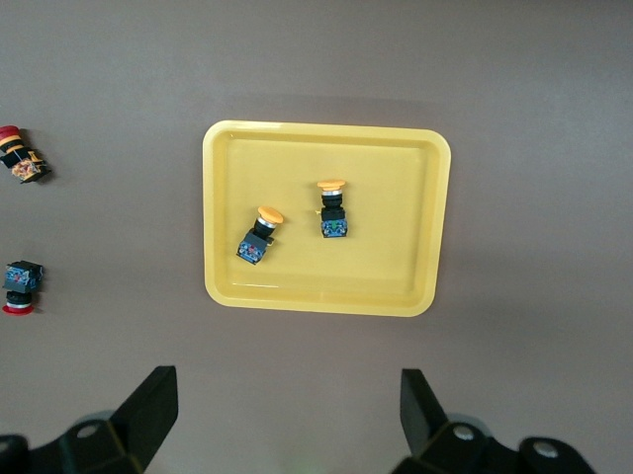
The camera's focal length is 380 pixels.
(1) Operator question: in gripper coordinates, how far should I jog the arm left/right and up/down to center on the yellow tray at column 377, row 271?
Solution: right by 10.2 cm / down by 3.6 cm
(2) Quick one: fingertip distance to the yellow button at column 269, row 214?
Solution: 38.4 cm
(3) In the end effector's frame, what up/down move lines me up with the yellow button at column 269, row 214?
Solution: up by 5.0 cm
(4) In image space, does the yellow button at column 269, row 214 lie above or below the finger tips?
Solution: above
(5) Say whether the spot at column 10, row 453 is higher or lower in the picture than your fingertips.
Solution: lower
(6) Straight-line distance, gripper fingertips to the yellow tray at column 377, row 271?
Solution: 42.2 cm
